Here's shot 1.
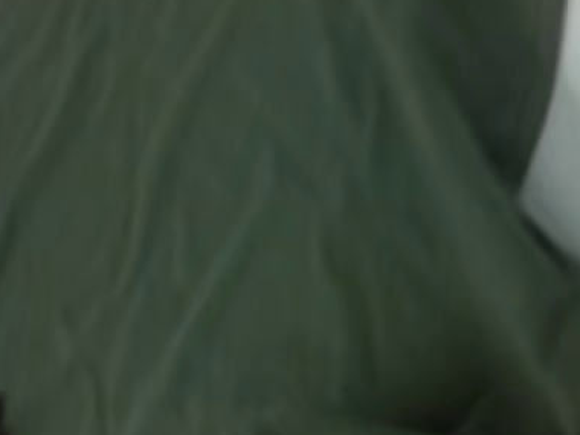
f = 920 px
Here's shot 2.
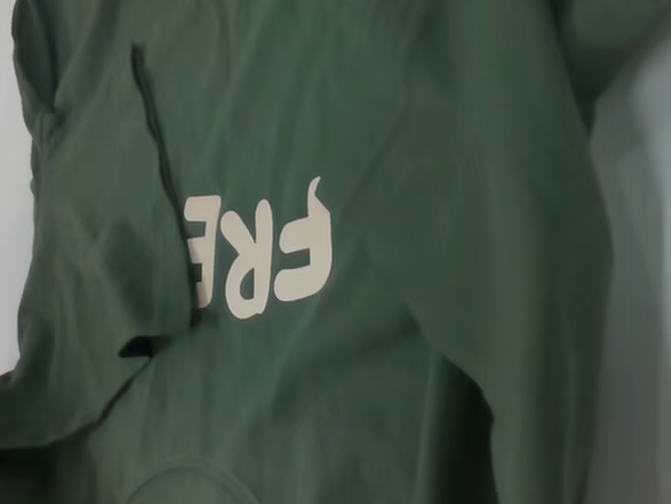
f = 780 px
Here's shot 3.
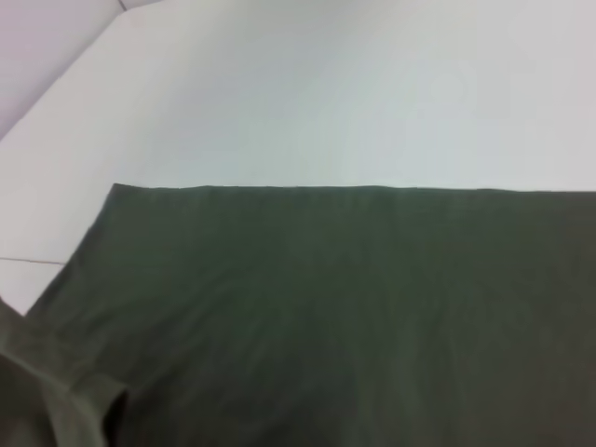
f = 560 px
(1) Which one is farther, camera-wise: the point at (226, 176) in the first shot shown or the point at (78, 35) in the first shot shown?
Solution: The point at (78, 35) in the first shot shown.
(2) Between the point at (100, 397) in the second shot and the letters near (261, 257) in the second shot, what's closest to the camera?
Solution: The letters near (261, 257) in the second shot.
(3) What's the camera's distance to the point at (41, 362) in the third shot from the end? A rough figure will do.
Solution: 0.45 metres.
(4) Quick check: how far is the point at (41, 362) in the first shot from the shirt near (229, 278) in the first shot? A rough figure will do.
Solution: 0.13 metres.
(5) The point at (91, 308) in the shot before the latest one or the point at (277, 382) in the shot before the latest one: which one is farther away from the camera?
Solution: The point at (91, 308) in the shot before the latest one.
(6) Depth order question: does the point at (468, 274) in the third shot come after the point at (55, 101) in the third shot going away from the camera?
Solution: No.
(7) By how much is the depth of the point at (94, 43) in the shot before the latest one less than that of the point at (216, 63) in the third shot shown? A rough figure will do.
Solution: 0.34 metres.
